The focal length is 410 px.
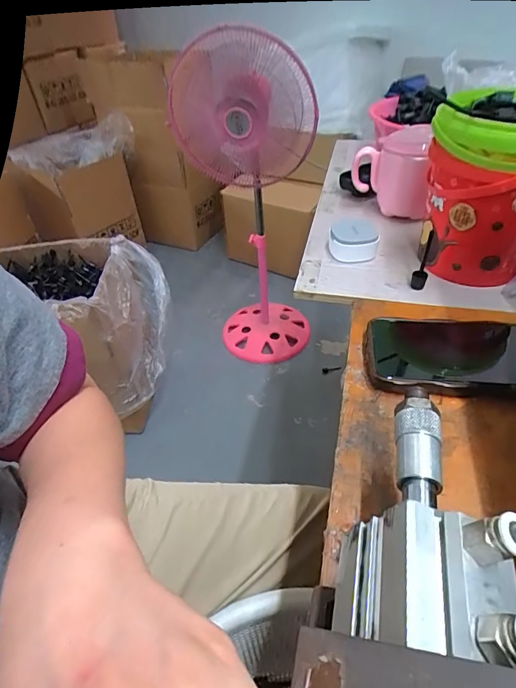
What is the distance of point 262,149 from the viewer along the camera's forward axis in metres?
1.028

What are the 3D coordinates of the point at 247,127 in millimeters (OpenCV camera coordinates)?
(-24, -483, 908)

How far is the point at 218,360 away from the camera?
1.391 meters

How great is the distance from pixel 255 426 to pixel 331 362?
12.76 inches

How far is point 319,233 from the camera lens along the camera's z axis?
1.703 feet

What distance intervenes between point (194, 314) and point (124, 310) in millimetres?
574

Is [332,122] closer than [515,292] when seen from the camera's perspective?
No

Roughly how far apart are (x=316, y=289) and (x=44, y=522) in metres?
0.330

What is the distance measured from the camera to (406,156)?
1.542 feet

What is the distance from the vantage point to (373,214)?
0.549 m

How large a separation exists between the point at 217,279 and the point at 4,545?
150.7cm

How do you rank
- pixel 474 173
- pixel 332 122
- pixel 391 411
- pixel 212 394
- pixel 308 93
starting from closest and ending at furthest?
pixel 391 411 < pixel 474 173 < pixel 308 93 < pixel 212 394 < pixel 332 122

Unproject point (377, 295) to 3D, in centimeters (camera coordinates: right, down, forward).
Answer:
(12.5, -5.1, 42.6)

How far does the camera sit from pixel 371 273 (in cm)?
45.1

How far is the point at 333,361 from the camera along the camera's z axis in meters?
1.331

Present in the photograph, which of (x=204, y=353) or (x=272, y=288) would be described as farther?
(x=272, y=288)

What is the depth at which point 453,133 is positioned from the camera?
13.96 inches

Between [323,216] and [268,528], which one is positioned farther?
[323,216]

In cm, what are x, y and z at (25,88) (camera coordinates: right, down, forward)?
(-108.0, -118.4, 189.5)

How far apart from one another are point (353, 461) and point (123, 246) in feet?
3.188

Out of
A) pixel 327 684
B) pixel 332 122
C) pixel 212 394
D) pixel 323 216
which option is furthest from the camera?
pixel 332 122

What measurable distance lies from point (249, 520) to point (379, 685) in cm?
32.2

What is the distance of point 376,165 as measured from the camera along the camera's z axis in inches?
21.59
